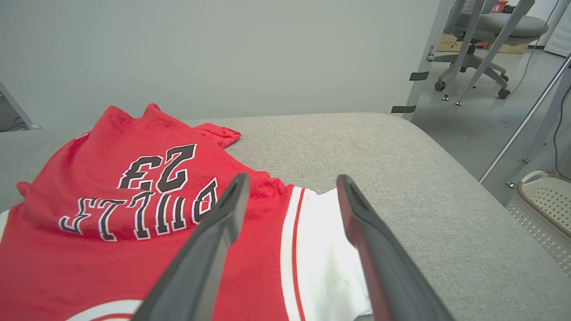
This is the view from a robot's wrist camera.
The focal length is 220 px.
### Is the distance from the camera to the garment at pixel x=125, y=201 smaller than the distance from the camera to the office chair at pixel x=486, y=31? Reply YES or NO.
YES

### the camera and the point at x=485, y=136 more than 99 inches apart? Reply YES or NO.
NO

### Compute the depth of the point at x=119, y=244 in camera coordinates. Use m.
I'd estimate 0.201 meters.

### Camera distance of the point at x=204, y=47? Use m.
Its depth is about 0.522 meters.

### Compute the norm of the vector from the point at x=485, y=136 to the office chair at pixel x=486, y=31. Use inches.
I'd say 25.0 inches.

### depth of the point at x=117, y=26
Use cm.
I'd estimate 49.2 centimeters.

